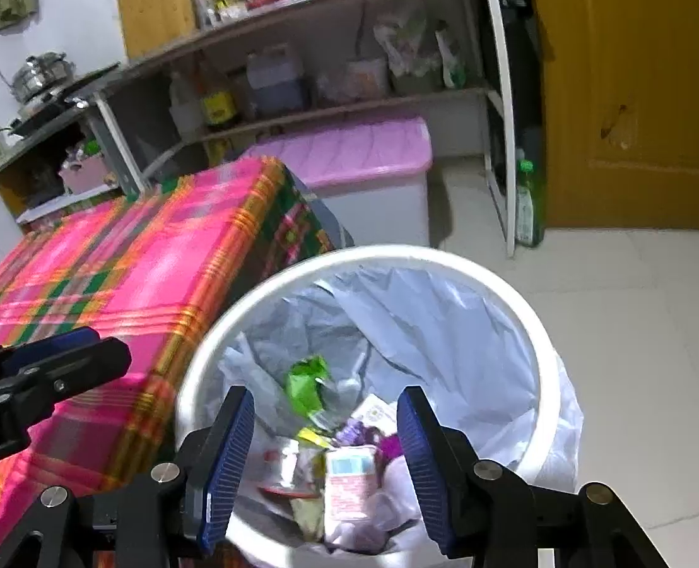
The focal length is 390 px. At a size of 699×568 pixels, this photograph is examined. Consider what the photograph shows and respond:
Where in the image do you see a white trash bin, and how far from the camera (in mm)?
(388, 256), 312 mm

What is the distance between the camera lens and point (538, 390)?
0.658 feet

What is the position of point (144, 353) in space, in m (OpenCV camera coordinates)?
(-0.144, 0.048, 0.244)

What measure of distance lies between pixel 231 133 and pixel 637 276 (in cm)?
130.3

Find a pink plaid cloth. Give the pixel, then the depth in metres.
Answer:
(123, 281), 0.328 metres

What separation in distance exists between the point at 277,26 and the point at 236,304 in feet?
3.690

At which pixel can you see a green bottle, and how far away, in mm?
[527,199], 906 mm

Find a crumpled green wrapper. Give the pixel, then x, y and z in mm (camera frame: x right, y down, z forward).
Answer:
(306, 376), at (-34, 74, 303)

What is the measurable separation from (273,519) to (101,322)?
0.218 m

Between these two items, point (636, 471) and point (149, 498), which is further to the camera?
point (636, 471)

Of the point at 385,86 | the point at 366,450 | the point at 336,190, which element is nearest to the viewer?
the point at 366,450

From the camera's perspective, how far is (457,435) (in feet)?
0.306

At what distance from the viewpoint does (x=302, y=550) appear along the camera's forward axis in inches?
6.16

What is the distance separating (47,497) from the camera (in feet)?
0.181

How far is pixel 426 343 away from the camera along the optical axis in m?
0.325

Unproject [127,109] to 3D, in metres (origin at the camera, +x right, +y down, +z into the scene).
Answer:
(-0.657, -0.538, 0.947)

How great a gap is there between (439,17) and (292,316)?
1.061 m

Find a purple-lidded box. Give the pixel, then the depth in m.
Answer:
(357, 155), 0.897 m

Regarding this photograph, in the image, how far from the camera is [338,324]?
0.343m

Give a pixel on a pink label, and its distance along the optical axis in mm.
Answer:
[351,483], 227 mm

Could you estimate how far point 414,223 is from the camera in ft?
3.015

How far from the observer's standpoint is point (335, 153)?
939 mm

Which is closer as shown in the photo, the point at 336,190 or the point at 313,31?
the point at 336,190
